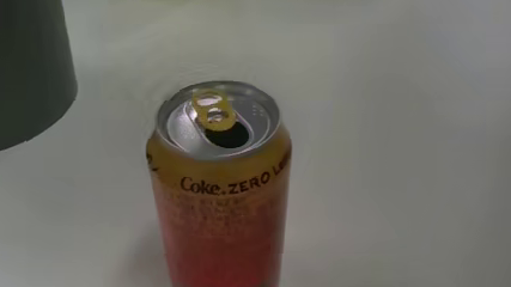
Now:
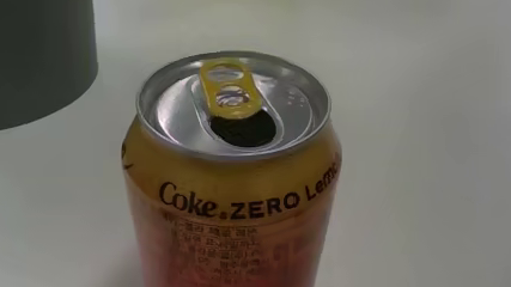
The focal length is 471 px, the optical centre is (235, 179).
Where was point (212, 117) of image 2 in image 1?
[206, 130]
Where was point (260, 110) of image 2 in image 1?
[235, 122]
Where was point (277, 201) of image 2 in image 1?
[255, 179]
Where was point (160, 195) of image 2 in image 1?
[181, 185]
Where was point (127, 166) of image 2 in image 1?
[154, 169]
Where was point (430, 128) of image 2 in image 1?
[361, 102]
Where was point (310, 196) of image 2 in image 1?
[276, 172]
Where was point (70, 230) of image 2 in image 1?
[88, 223]
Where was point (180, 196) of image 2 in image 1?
[195, 184]
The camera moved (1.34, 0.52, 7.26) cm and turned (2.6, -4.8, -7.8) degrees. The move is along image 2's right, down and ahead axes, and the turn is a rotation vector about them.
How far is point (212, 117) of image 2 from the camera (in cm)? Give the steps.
Same point in image 1: (206, 130)
Lens distortion: small
Without the rotation = (206, 130) rotated by (-2.6, 4.8, 7.8) degrees = (251, 151)
Disparity in x = 251 - 212 = 39 px
Pixels from centre = 251 - 235 = 16 px
Depth = (focal length * move right - pixels from centre * move ahead) / disparity = (471 * 1.34 - 16 * 7.26) / 39 = (631.14 - 116.16) / 39 = 514.98 / 39 = 13.2 cm
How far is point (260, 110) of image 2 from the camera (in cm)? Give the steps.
Same point in image 1: (235, 122)
Lens distortion: small
Without the rotation = (235, 122) rotated by (-2.6, 4.8, 7.8) degrees = (281, 147)
Disparity in y = 147 - 110 = 37 px
Pixels from centre = 147 - 179 = -32 px
Depth = (focal length * move down - pixels from centre * move ahead) / disparity = (471 * 0.52 - (-32) * 7.26) / 37 = (244.92 - (-232.32)) / 37 = 477.24 / 37 = 12.9 cm
